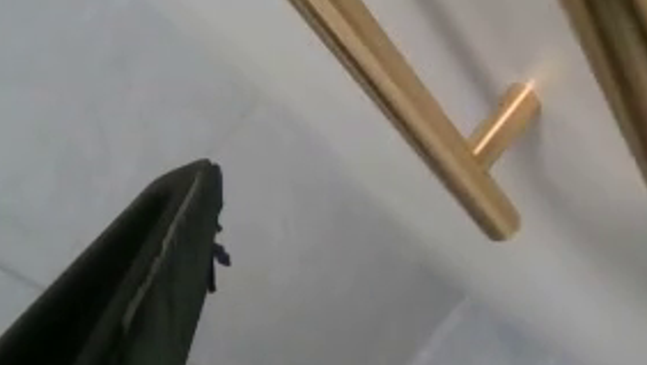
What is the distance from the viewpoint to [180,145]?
1.845ft

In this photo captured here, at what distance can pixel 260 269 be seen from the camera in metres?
0.639

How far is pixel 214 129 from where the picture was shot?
1.860ft

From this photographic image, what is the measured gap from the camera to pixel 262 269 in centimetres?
64.1

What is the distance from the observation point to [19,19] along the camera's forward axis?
48.2cm

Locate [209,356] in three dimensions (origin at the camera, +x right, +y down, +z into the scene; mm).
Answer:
(-92, 147, 656)

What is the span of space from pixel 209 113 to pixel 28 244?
14.7 cm

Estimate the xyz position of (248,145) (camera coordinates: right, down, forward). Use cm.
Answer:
(-5.3, -2.8, 58.4)

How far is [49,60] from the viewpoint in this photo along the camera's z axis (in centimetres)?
49.9

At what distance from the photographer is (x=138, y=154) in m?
0.550

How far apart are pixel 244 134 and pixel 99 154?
101 mm

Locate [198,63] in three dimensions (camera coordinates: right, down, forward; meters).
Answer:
(-0.082, -0.082, 0.541)

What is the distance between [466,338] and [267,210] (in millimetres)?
318

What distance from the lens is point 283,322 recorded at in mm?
676

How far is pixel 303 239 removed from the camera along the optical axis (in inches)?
25.40
